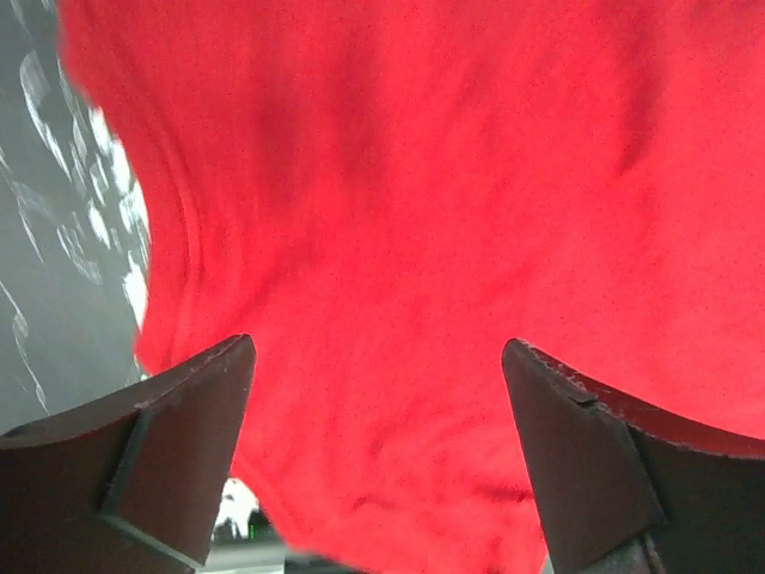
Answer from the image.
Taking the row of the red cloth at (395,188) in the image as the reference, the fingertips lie below it.
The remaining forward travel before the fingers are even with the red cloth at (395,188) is 10.3 cm.
